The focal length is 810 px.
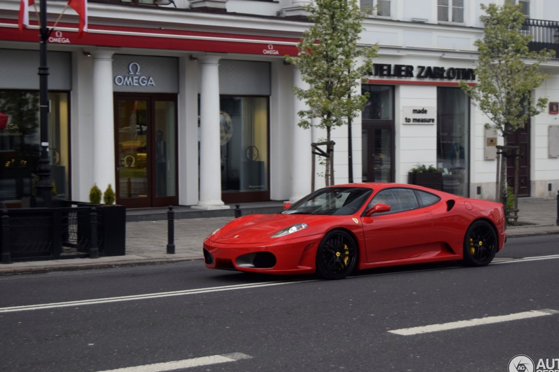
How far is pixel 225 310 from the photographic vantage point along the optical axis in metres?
8.40

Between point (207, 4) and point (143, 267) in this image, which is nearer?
point (143, 267)

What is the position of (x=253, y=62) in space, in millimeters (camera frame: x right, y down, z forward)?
(-727, -3502, 22907)

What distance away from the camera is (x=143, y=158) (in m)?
21.3

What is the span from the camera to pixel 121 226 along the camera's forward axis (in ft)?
44.5

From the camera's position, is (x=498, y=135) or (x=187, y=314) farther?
(x=498, y=135)

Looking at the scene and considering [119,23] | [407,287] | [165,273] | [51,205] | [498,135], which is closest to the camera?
[407,287]

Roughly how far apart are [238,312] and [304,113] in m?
10.1

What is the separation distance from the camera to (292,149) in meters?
22.9

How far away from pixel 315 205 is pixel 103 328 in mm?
4488

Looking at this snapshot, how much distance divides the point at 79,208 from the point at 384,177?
13.9m

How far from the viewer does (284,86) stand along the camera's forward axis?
76.6 ft

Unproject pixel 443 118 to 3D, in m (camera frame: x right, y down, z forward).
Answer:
(5.34, -2.21, 26.31)

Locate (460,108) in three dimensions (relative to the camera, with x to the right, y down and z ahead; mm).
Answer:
(5991, -2579, 26776)

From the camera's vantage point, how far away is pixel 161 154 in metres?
21.6

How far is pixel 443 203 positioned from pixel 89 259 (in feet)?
18.7

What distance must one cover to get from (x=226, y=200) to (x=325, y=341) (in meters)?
15.8

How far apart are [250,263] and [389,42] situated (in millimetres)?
15847

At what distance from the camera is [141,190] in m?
21.2

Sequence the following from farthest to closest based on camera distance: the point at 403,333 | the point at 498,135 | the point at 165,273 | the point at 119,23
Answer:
1. the point at 498,135
2. the point at 119,23
3. the point at 165,273
4. the point at 403,333

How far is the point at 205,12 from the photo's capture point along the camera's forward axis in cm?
2019

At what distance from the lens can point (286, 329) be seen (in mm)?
7433

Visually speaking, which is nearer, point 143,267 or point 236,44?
point 143,267
